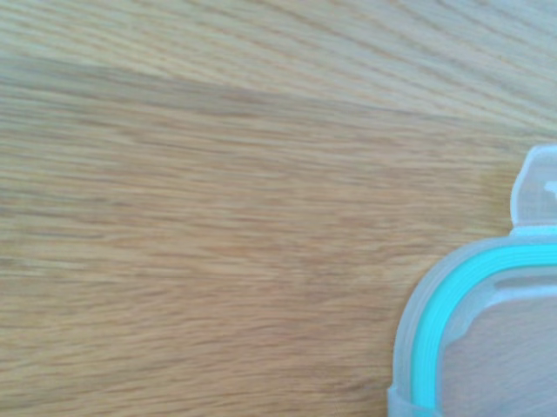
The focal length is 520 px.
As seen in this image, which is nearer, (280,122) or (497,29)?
(280,122)

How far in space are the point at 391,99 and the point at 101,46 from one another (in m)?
0.077

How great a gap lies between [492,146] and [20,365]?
13.9 cm

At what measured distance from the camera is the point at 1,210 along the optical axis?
0.116m

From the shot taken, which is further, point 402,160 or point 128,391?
point 402,160

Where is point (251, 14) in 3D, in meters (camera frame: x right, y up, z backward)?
(-0.009, 0.051, -0.135)

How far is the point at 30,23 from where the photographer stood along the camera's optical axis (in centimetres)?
11.8

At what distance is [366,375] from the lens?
0.475 feet

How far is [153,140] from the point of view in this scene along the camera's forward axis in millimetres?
127

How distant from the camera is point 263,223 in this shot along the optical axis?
13.6 cm

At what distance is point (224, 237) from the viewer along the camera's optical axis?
13.2 cm

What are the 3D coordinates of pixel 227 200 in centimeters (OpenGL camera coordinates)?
(-1.5, 0.3, -13.3)

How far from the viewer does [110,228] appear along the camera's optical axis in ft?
0.405

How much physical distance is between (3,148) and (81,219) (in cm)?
2.2

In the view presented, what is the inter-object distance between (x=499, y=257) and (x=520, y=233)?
13 millimetres

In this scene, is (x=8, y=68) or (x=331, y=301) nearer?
(x=8, y=68)

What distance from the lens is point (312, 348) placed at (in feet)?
0.459

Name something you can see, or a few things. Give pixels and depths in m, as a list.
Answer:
- lid (488,339): 0.158 m
